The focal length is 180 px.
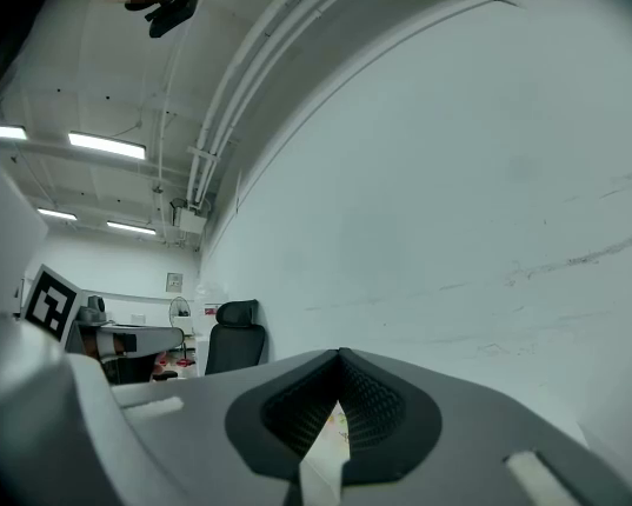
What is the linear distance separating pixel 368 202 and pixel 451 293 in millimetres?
335

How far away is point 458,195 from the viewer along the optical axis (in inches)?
12.17

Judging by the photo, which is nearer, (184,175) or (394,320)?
(394,320)

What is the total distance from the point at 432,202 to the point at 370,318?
12.91 inches

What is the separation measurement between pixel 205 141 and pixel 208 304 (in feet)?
5.424

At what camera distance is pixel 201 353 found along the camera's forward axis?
1.232m

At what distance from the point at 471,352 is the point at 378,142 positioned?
629 millimetres

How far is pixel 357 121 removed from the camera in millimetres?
616

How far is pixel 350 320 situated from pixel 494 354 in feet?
1.189

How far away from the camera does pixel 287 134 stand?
1139mm

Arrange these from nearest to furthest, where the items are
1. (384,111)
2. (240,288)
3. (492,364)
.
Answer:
(492,364) → (384,111) → (240,288)

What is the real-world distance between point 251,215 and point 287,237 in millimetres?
679

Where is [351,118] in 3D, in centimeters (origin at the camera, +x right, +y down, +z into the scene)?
(13.2, -57.1, 64.8)

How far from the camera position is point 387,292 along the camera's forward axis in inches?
15.99

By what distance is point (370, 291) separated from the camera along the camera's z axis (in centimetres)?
44.7

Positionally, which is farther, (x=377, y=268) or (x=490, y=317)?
(x=377, y=268)

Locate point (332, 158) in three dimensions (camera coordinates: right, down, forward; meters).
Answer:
(0.060, -0.390, 0.689)

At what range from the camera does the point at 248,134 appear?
85.84 inches

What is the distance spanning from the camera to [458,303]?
0.905 ft

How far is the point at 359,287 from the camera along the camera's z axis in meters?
0.477

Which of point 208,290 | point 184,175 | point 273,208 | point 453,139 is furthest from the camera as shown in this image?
point 184,175

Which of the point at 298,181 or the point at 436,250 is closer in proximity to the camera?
the point at 436,250

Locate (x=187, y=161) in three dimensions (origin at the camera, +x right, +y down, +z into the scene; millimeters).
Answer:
(-2177, -1536, 2566)
